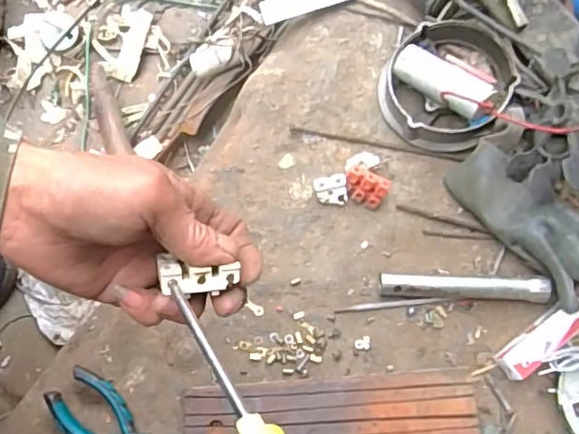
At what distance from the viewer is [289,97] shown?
0.63 metres

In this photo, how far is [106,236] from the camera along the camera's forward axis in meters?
0.27

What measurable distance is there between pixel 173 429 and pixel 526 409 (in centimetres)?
33.4

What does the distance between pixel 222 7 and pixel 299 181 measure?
366mm

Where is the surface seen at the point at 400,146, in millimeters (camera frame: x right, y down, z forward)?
(114, -72, 611)

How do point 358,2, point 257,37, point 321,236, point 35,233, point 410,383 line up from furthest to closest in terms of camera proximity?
point 257,37
point 358,2
point 321,236
point 410,383
point 35,233

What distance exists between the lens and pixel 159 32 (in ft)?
2.67

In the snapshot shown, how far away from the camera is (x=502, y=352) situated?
54.1 cm

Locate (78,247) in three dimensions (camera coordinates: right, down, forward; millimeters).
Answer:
(-109, 16, 286)

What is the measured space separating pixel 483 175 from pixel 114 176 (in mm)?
404

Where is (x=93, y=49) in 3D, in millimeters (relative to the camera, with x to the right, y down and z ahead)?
(-278, -238, 802)

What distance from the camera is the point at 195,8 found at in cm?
83.6

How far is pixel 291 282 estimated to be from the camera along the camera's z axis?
0.56 metres

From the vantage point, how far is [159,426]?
51.4 cm

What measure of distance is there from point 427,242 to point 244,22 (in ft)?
1.20

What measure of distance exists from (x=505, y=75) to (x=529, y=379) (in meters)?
0.30

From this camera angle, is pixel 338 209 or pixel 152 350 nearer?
pixel 152 350

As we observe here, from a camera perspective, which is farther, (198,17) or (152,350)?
(198,17)

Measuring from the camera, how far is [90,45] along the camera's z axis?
2.631 feet

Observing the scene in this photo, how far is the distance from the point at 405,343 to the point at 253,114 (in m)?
0.29

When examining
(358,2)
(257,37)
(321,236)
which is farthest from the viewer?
(257,37)

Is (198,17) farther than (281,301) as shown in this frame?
Yes

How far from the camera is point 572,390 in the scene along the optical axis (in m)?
0.54
